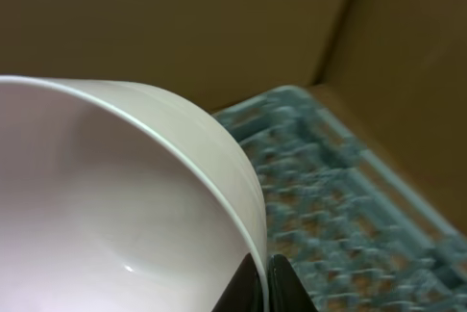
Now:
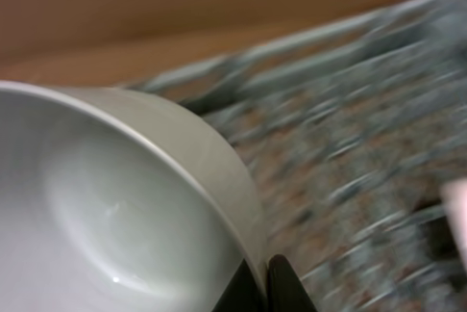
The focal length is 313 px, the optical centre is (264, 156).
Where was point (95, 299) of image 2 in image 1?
out of view
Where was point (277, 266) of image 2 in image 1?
on the gripper
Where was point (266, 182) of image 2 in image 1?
hidden
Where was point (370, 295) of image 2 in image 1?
out of view
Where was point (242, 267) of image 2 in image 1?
on the gripper
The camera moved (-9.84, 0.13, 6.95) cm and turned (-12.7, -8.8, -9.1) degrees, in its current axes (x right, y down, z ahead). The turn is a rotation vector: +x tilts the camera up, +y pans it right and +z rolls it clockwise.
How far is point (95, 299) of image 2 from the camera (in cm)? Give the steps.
Same point in image 1: out of view, so can't triangulate
Estimated depth ≈ 12.7 cm
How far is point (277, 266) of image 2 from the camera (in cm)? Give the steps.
Same point in image 1: it moves with the camera, so can't triangulate
Estimated depth ≈ 8.3 cm
